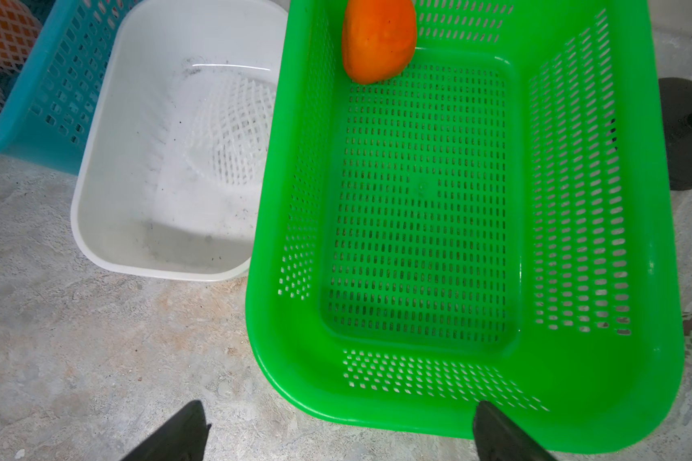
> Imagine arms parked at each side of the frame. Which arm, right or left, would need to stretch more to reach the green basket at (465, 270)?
left
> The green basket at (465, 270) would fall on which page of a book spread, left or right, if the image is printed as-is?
right
